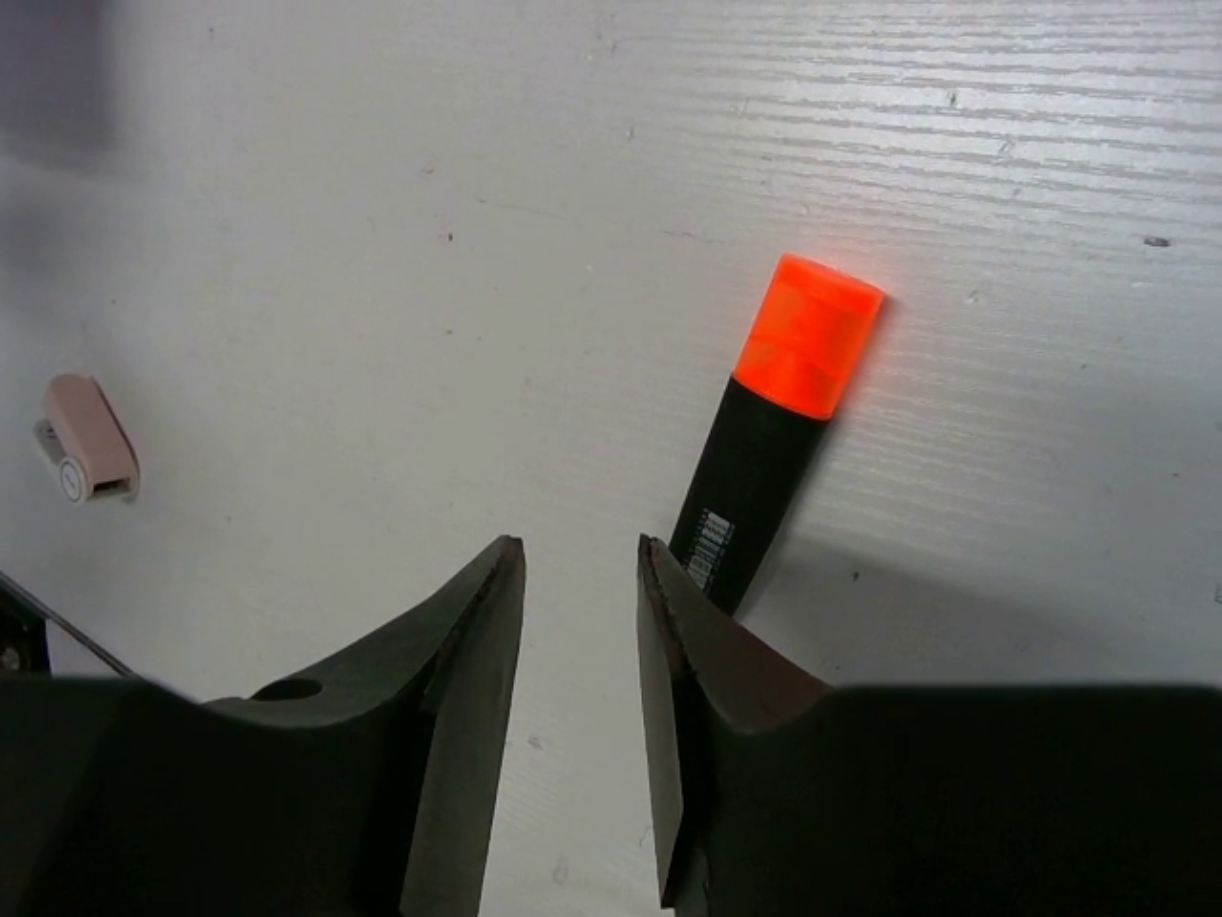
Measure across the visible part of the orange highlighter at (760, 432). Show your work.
Physical size: about 2.6 cm
Edge pixels: (717, 414), (812, 454)
Apparent size = sqrt((812 - 717)^2 + (454 - 414)^2) = 103 px
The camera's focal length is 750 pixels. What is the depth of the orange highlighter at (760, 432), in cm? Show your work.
Distance from the camera = focal length * physical size / apparent size = 750 * 2.6 / 103 = 18.9 cm
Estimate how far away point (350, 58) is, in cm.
25.4
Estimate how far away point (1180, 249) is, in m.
0.15
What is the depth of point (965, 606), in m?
0.18
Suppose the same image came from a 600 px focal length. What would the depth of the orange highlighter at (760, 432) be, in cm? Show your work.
Distance from the camera = focal length * physical size / apparent size = 600 * 2.6 / 103 = 15.1 cm
